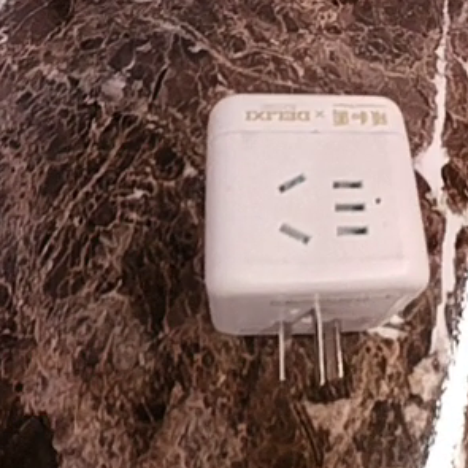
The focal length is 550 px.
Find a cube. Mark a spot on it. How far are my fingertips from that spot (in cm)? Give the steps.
Where the fingertips would meet: at (288, 452), depth: about 9.2 cm
Cube: at (313, 213), depth: about 13.3 cm
Forward = object depth - fingertip depth = 13.3 - 9.2 = 4.1 cm
Right of the fingertips: about 0.7 cm
Down from the fingertips: about -4.2 cm
Distance = sqrt(forward^2 + right^2 + down^2) = sqrt(4.1^2 + 0.7^2 + (-4.2)^2) = 5.9 cm
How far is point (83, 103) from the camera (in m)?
0.213
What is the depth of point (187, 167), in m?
0.202
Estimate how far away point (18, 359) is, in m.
0.161
